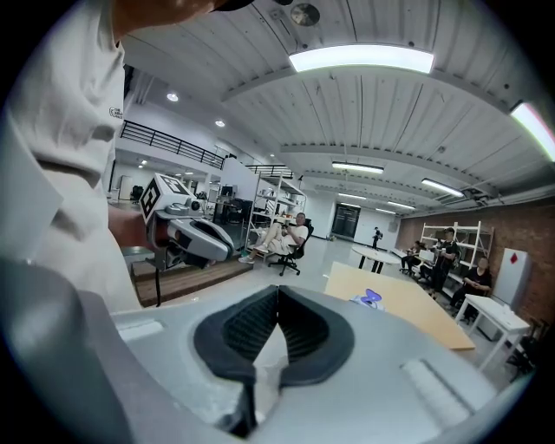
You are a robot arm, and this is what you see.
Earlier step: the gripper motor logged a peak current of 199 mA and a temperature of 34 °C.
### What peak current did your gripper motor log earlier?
My gripper motor logged a peak current of 199 mA.

### How far apart are pixel [287, 153] and the spot at [370, 298] in real space, point to point? Round it.
roughly 3.6 m

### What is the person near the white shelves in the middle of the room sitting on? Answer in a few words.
A black office chair

### Report the depth value at the spot at [370, 298]. Round it.
roughly 0.6 m

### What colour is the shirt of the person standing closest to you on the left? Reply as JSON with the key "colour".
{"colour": "white"}

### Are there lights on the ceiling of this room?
Yes, there are several lights on the ceiling.

